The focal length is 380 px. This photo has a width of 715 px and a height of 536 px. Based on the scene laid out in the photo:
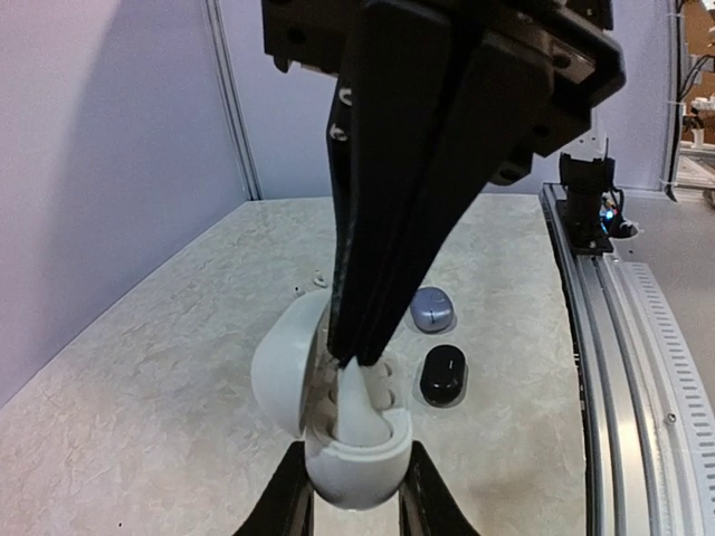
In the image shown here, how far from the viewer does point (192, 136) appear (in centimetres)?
78.2

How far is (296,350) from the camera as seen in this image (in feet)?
0.259

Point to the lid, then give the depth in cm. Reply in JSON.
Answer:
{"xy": [282, 363], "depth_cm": 7.7}

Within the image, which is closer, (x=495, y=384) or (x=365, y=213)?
(x=365, y=213)

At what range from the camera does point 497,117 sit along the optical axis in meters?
0.069

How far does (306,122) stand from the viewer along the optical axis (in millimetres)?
866

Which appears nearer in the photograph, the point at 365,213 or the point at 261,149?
the point at 365,213

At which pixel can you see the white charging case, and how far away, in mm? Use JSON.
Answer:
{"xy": [346, 471], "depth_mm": 69}

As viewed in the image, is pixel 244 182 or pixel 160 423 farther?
pixel 244 182

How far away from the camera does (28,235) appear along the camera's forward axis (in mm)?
441

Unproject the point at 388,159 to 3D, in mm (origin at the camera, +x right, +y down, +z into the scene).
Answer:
(6, -20, 70)

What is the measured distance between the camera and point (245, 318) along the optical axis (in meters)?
0.493

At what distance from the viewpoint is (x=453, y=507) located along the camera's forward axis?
62 millimetres

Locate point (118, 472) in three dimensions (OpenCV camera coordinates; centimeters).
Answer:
(-23.1, 20.6, 28.4)

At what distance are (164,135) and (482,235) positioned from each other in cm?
65.4

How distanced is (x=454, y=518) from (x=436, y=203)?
0.062 meters

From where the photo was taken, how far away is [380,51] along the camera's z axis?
0.064 metres

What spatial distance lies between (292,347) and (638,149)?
85.8cm

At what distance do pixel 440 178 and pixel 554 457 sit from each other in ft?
0.934
